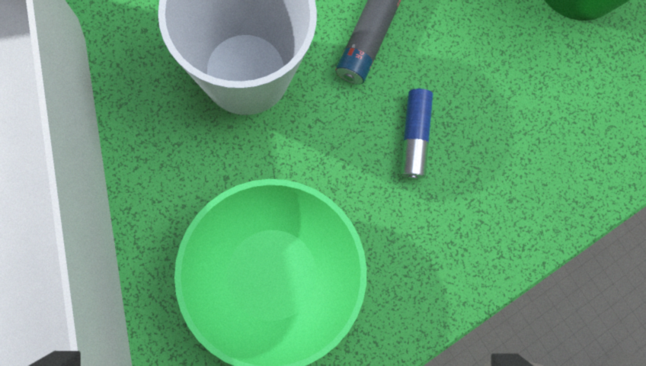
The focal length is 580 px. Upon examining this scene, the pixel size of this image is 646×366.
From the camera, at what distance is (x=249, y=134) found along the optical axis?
13.16 inches

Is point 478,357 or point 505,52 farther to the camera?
point 478,357

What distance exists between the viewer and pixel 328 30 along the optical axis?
350 millimetres

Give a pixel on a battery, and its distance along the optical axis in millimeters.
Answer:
(417, 133), 328 millimeters

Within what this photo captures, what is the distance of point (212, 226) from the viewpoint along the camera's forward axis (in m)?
0.302

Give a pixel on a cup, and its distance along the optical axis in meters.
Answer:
[239, 46], 0.339 meters

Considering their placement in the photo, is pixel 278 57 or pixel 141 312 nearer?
pixel 141 312

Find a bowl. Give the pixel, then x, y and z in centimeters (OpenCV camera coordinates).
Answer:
(270, 274), at (-2.8, 5.0, 31.7)

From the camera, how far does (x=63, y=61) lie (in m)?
0.285

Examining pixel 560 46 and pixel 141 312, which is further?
pixel 560 46

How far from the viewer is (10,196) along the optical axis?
0.314m

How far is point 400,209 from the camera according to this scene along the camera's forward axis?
13.12 inches

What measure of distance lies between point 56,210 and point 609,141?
305 millimetres

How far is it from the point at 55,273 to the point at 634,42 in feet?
1.206

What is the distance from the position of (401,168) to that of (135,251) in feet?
0.504

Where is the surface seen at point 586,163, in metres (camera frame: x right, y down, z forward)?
(0.157, -0.012, 0.348)

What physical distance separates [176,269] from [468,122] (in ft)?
0.613

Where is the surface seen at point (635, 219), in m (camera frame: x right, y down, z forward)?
(0.550, 0.064, 1.026)

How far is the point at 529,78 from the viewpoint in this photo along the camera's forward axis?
0.355 metres

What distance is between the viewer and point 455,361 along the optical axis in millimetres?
955
